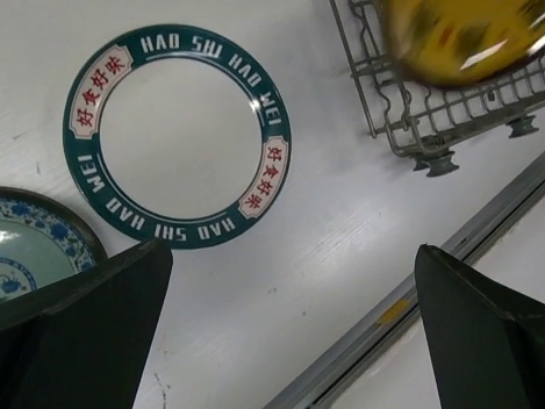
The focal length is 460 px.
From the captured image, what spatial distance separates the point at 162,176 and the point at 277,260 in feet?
0.416

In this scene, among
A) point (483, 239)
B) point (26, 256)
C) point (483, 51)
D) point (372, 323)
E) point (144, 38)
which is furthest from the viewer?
point (483, 239)

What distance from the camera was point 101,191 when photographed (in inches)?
13.69

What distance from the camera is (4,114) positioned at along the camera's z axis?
13.16 inches

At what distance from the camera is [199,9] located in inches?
15.27

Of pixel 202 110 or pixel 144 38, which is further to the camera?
pixel 202 110

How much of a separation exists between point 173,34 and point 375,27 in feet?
0.694

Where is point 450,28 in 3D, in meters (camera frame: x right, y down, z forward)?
(0.084, -0.083, 0.209)

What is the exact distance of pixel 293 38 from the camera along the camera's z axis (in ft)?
1.389

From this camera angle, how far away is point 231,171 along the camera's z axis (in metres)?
0.392

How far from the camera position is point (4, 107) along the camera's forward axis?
1.096 feet

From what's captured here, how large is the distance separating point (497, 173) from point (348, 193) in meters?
0.217

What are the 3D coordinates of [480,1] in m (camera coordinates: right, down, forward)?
(0.097, -0.095, 0.205)

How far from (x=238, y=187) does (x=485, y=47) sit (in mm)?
232

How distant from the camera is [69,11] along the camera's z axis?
0.350m

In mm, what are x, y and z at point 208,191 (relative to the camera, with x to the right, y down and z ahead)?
(-52, -11, 384)

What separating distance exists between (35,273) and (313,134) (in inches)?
10.04

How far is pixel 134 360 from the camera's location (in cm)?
12.7

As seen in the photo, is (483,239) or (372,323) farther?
(483,239)

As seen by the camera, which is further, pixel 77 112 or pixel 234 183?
pixel 234 183

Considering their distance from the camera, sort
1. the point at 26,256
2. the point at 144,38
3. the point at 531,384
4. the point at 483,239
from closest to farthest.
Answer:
the point at 531,384 < the point at 26,256 < the point at 144,38 < the point at 483,239

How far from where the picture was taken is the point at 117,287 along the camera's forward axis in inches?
4.57

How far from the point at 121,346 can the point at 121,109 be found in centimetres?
27.5
